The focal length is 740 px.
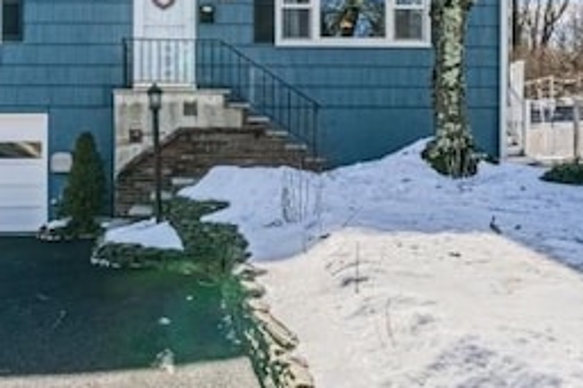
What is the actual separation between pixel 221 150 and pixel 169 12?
2.85 m

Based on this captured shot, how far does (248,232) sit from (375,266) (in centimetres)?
229

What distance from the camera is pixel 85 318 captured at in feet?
20.9

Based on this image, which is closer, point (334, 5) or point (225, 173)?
point (225, 173)

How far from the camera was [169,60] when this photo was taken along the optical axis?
12.3m

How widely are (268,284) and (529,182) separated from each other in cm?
451

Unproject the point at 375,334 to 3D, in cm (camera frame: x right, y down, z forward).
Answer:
(40, 69, 384)

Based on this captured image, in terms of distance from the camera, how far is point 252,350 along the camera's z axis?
16.7 ft

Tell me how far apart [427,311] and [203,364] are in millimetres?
1839

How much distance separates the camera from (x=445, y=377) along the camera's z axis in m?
3.18

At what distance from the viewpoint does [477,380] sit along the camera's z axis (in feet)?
10.1

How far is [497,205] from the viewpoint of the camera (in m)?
7.39

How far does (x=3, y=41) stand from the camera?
38.9ft

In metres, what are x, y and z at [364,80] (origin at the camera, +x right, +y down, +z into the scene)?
(1.20, -1.97, 12.87)

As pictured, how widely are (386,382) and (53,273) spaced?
19.8ft

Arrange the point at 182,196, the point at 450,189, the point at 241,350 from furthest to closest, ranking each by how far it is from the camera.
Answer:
1. the point at 182,196
2. the point at 450,189
3. the point at 241,350

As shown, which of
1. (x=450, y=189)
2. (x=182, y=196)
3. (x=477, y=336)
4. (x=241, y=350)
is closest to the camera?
(x=477, y=336)

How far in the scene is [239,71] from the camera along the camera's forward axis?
41.0 ft

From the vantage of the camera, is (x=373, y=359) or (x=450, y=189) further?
(x=450, y=189)

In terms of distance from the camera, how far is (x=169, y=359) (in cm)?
522

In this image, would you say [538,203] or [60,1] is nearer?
[538,203]

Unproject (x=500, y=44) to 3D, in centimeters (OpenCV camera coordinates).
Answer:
(358, -264, 1337)

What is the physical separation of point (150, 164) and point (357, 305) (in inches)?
297
